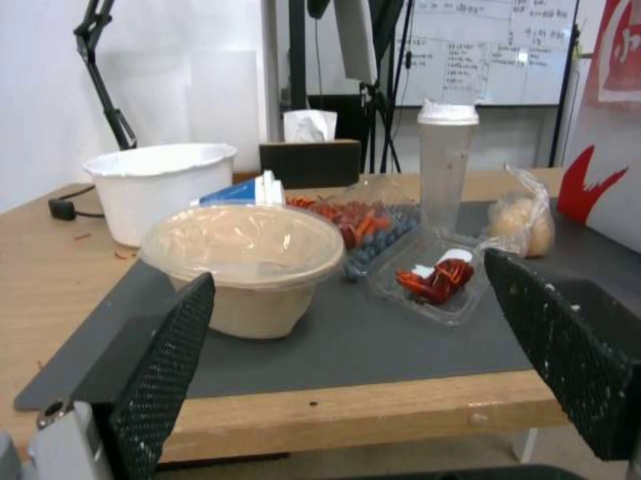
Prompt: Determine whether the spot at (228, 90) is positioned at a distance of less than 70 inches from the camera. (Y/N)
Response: Y

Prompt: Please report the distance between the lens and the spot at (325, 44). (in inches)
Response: I'd say 100 inches.

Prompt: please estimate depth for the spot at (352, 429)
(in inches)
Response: Approximately 9 inches.

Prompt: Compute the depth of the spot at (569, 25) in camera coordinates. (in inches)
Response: 102 inches, roughly.

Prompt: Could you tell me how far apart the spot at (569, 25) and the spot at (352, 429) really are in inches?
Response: It comes to 134 inches.

